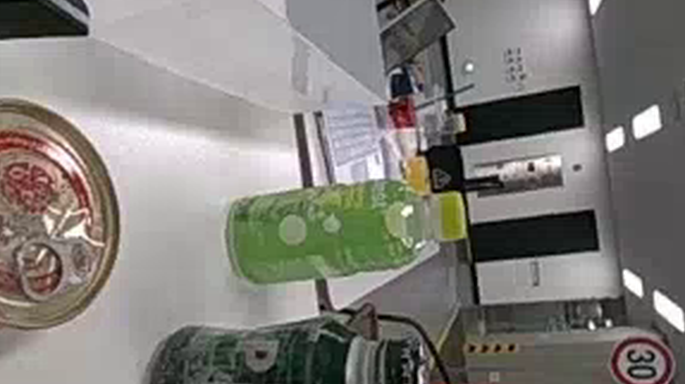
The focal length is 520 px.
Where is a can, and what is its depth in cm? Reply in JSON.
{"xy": [13, 196], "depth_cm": 16.8}
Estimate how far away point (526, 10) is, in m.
7.410
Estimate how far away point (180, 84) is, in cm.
31.8
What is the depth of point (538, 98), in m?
7.468
